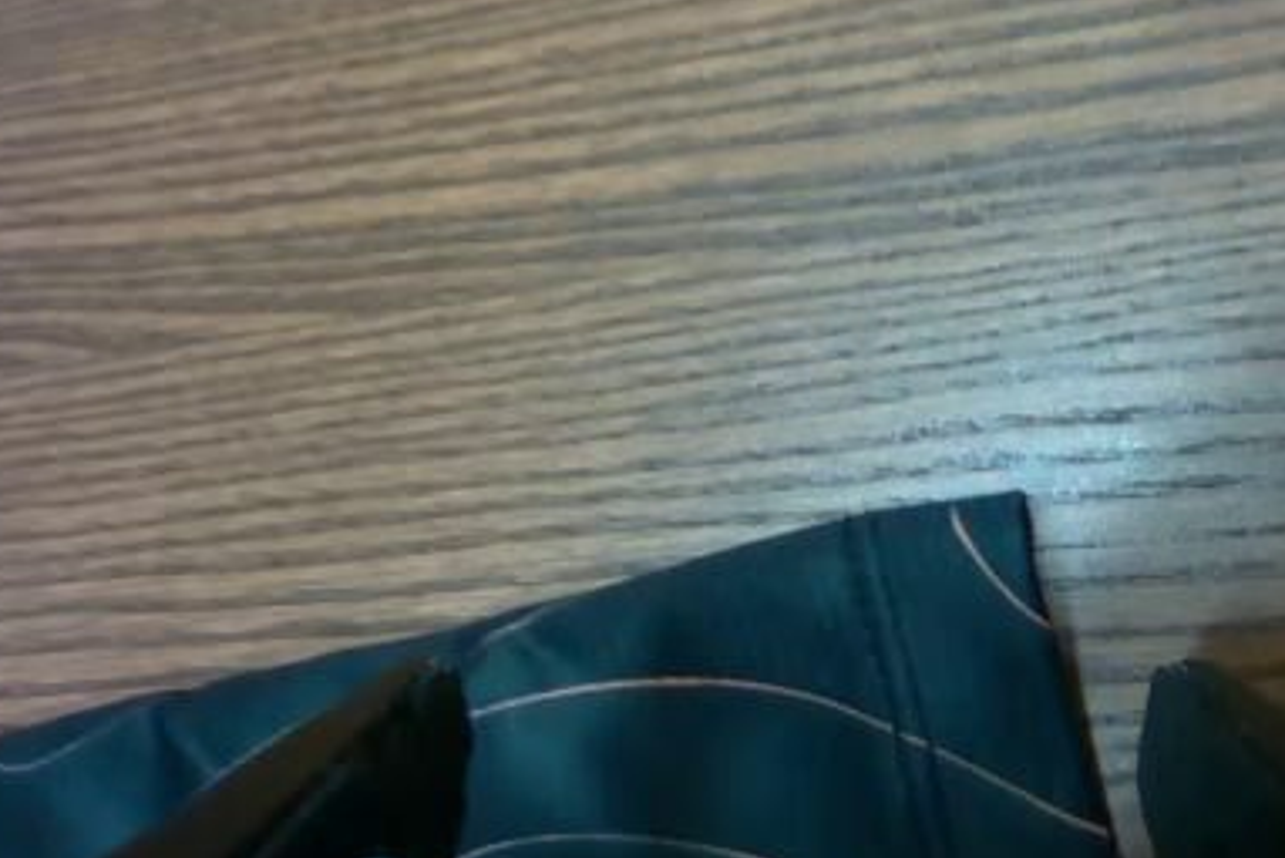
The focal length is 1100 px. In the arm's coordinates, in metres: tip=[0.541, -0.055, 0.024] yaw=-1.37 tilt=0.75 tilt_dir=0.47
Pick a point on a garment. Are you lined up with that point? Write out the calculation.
Garment: at (785, 738)
Spot straight below the gripper: (868, 697)
Offset right in the image ≈ -0.009 m
Offset up in the image ≈ -0.005 m
Image right, in the arm's axes = (cos(yaw), sin(yaw)) = (cos(-1.37), sin(-1.37)) = (0.199, -0.980)
Image up, in the arm's axes = (-sin(yaw), cos(yaw)) = (0.980, 0.199)
Move = offset right × image right + offset up × image up = -0.009 × (0.199, -0.980) + (-0.005) × (0.980, 0.199) = (-0.007, 0.008) m
Target = tip + move = (0.541, -0.055) + (-0.007, 0.008) = (0.534, -0.047) m
Length of the move = √((-0.007)² + 0.008²) = 0.011 m
Lined up (within 0.02 m)? 0.011 < 0.02, so yes
